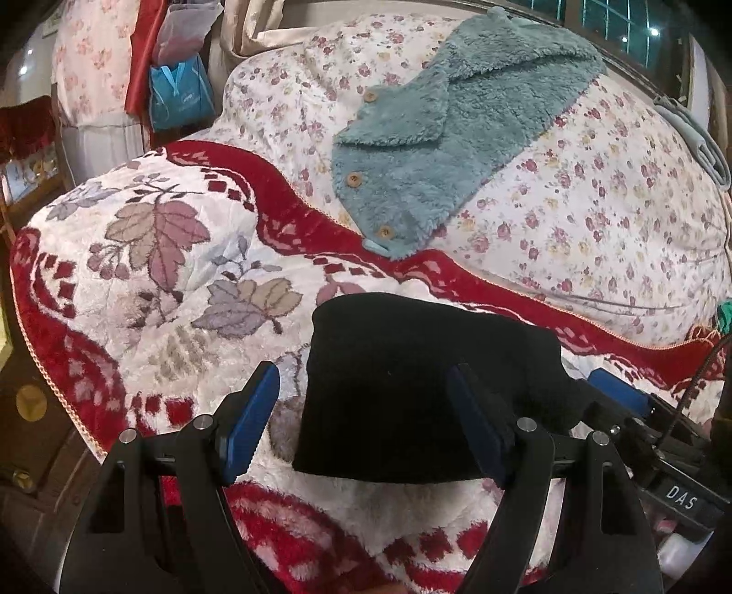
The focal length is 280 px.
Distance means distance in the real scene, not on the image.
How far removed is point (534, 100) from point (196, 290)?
25.29 inches

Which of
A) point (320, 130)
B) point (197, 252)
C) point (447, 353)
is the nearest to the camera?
point (447, 353)

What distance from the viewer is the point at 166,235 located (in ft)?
0.966

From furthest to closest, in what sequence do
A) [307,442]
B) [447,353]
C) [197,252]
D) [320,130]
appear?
[320,130] > [197,252] > [447,353] > [307,442]

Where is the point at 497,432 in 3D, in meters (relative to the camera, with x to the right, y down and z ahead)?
(0.040, 0.040, 0.070)

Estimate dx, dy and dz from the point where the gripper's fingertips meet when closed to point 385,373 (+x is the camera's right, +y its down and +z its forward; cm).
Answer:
(1.5, 1.4, 4.8)

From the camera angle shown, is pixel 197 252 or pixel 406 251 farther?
pixel 406 251

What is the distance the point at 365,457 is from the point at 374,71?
629mm

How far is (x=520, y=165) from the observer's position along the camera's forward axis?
16.26 inches

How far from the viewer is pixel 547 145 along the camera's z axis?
15.11 inches

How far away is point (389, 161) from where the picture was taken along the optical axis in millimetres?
451

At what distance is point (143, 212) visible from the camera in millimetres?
282

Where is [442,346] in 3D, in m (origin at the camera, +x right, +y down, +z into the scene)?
(0.060, 0.036, 0.202)

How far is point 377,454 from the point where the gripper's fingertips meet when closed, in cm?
5.9

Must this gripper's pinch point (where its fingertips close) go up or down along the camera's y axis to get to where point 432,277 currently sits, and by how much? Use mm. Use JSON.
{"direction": "up", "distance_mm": 65}

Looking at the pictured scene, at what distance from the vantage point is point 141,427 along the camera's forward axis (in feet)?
0.575

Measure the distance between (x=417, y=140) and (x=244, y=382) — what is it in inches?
17.54

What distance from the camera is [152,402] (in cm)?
19.4

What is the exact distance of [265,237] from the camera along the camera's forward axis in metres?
0.434

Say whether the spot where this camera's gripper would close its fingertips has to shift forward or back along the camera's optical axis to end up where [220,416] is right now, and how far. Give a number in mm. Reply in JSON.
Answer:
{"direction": "back", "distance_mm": 55}

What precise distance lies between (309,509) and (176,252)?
0.324 m

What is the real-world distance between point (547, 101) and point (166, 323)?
0.700m

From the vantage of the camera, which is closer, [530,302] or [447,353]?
[447,353]

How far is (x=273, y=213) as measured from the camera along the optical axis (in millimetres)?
452

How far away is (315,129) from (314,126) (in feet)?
0.034

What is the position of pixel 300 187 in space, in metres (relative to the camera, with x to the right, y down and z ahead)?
(-0.122, -0.219, 0.516)

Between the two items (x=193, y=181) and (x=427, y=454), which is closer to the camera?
(x=427, y=454)
